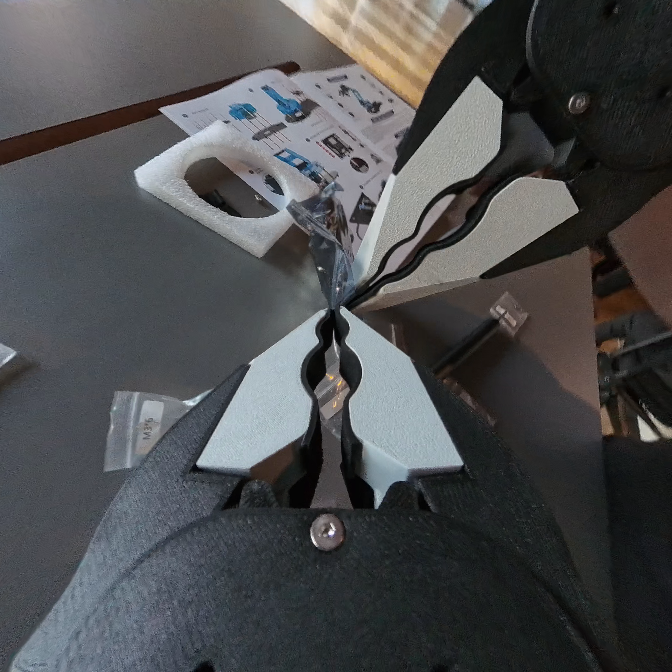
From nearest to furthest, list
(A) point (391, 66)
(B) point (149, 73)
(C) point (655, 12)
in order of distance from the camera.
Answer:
(C) point (655, 12) < (B) point (149, 73) < (A) point (391, 66)

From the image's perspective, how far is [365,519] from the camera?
0.05 m

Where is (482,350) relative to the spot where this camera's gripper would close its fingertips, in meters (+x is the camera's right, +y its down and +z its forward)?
(0.159, 0.030, 0.153)

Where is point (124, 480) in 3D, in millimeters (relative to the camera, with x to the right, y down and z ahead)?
(-115, 78, 153)

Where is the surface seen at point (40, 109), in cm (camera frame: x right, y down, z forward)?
(-24.3, -18.6, 23.1)

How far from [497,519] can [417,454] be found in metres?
0.02

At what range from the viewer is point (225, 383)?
0.09 m

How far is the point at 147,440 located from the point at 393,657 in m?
0.16

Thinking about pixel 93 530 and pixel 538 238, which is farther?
pixel 93 530

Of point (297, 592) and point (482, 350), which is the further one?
point (482, 350)

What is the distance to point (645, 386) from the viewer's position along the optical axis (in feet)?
5.56

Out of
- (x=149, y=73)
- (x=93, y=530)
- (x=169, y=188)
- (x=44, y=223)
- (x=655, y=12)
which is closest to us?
(x=655, y=12)

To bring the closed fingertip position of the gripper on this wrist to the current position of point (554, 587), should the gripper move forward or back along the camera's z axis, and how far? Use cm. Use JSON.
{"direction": "back", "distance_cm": 10.6}

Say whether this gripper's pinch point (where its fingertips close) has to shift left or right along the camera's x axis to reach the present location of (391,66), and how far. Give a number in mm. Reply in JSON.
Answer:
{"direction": "right", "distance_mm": 682}

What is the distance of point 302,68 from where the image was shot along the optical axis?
43.0 centimetres

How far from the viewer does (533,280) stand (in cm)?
41.0

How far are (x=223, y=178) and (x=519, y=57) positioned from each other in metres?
0.26

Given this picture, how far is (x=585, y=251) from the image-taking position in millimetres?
530

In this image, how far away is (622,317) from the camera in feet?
6.85

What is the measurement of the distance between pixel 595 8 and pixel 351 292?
0.12m

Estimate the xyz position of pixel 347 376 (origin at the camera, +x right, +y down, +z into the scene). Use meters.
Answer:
(0.004, 0.015, 0.108)

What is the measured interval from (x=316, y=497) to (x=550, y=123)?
22.2 centimetres

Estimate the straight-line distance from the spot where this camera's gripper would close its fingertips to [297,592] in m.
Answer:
0.12

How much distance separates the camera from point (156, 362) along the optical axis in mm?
183

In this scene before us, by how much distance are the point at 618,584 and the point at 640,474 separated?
0.10 meters

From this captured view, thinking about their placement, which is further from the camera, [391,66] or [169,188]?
[391,66]

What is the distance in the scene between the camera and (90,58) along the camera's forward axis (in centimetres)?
27.6
